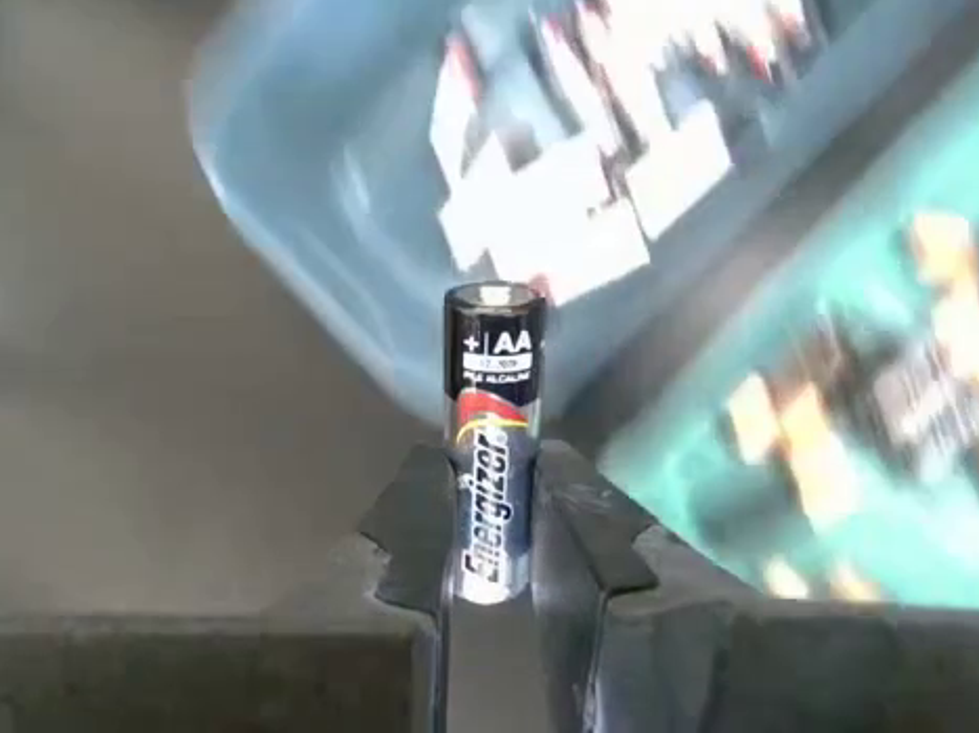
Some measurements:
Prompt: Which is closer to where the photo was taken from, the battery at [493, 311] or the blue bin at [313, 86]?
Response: battery

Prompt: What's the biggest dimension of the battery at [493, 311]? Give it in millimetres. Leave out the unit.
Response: 48

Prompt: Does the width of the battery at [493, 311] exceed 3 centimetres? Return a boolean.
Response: false

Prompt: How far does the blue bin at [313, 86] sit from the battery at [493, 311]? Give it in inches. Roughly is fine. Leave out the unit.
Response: 7

